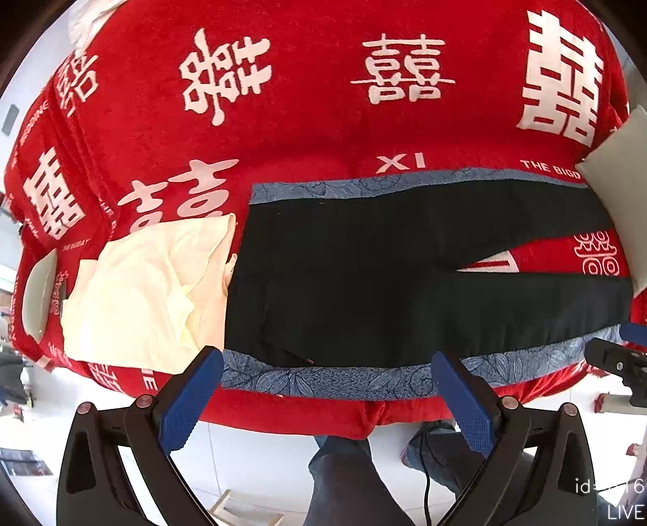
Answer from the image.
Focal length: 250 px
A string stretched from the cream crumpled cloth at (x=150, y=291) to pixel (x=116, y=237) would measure 317mm.
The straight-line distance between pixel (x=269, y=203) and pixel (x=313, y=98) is 216mm.
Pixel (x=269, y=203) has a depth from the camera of 436mm.
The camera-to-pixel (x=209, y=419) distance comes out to 344mm.
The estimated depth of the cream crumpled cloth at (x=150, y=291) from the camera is 412mm.
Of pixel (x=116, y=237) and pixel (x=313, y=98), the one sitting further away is pixel (x=116, y=237).
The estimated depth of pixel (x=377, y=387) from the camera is 309mm.
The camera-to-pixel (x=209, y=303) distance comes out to 390mm.
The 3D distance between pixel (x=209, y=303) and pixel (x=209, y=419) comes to 207mm.
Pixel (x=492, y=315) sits 300mm from the camera.
